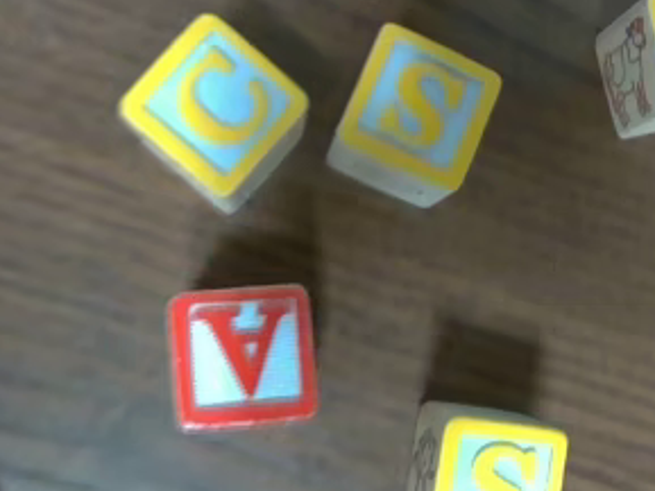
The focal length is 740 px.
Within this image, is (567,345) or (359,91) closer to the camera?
(359,91)

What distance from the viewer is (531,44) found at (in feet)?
0.661

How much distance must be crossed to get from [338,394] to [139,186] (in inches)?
2.85

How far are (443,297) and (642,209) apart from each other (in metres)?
0.062

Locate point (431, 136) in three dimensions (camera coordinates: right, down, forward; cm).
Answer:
(2.4, -2.4, 16.6)

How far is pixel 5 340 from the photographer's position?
184 millimetres

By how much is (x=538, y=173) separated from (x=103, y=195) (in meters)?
0.113

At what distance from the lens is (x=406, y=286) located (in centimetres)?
19.3

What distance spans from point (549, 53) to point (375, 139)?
6.9cm

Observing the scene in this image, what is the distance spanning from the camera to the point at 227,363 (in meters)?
0.158

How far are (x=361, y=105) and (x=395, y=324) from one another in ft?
0.193

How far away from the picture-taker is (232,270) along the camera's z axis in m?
0.190

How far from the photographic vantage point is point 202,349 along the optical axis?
0.519ft

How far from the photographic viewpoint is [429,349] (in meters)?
0.192

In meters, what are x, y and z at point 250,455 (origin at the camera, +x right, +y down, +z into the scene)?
(-0.019, 0.054, 0.186)

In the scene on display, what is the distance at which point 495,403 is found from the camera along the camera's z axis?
19.2cm

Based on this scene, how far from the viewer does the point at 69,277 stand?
0.187 meters

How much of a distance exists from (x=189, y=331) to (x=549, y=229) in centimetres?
10.0

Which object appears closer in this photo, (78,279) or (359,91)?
(359,91)

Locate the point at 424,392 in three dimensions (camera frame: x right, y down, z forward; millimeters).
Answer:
(26, 39, 191)
